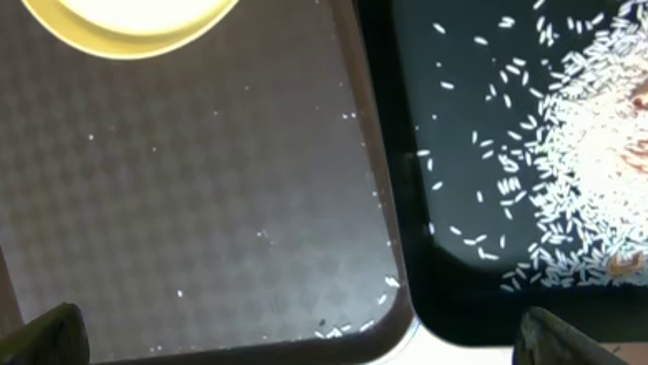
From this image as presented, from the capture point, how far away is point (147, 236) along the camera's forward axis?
334 mm

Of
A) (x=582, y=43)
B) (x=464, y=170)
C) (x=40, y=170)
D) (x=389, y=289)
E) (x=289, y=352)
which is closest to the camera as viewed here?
(x=582, y=43)

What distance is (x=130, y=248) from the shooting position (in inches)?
13.33

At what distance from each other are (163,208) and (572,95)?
23.2 centimetres

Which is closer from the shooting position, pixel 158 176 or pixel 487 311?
pixel 487 311

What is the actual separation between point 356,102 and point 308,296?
11.4 centimetres

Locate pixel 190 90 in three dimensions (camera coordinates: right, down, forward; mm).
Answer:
(-78, -53, 306)

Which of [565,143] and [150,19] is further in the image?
[150,19]

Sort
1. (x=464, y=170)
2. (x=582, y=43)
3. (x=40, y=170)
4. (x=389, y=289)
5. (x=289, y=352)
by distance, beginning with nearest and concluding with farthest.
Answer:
(x=582, y=43) → (x=464, y=170) → (x=389, y=289) → (x=289, y=352) → (x=40, y=170)

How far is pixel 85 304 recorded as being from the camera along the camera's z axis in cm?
35.8

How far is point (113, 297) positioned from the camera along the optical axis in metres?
0.350

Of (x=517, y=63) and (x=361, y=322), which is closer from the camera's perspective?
(x=517, y=63)

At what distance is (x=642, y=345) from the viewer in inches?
10.62

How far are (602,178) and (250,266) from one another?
190 mm

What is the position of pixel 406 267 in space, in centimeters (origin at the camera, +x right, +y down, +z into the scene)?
(4.1, 4.3, 27.6)

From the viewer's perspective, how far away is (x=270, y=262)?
31.3 centimetres

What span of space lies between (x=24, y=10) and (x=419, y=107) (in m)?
0.256

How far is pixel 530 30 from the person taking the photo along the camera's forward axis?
0.830 ft

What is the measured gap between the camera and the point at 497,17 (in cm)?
25.6

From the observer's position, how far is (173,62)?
0.306 m

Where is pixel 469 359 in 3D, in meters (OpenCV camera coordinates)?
(0.076, 0.093, 0.294)

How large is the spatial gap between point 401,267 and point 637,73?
0.472 feet

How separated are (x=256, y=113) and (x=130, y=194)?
0.331 ft
